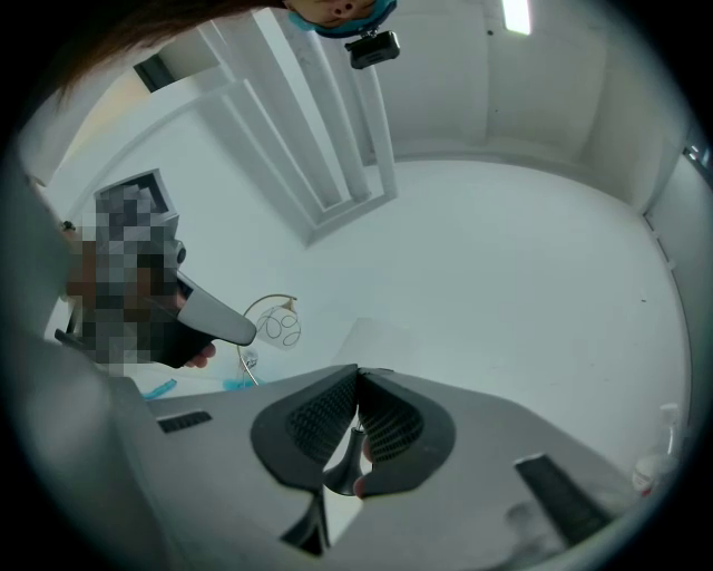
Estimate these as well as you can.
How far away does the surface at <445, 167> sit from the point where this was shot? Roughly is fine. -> Roughly 38 inches from the viewpoint.
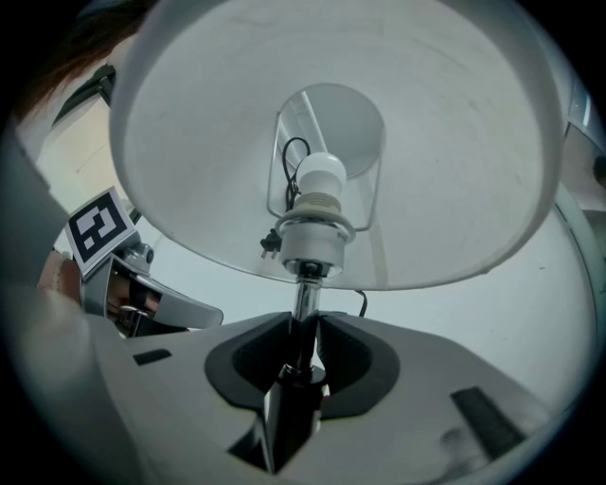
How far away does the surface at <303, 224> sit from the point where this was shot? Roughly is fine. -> Roughly 4 inches from the viewpoint.
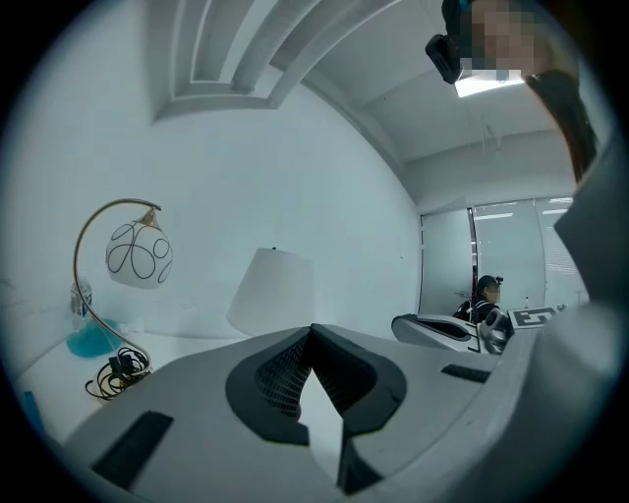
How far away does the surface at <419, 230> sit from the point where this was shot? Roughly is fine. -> Roughly 88 inches from the viewpoint.
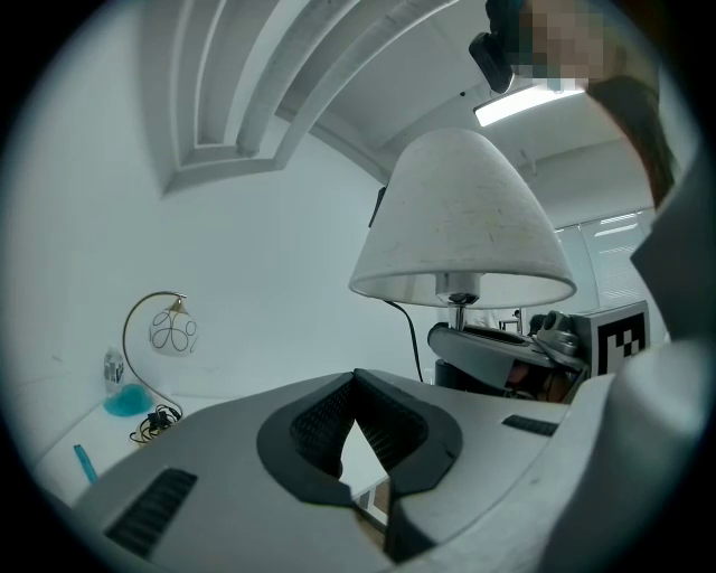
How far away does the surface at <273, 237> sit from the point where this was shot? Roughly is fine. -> Roughly 30 inches from the viewpoint.
